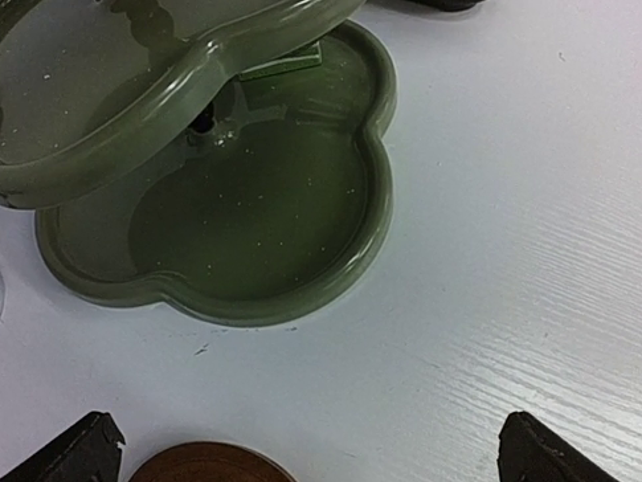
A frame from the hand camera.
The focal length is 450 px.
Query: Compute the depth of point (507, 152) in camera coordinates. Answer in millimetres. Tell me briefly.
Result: Approximately 273 mm.
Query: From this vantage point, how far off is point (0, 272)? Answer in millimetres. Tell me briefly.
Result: Maybe 281 mm.
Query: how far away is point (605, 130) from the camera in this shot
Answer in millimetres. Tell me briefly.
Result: Around 272 mm.
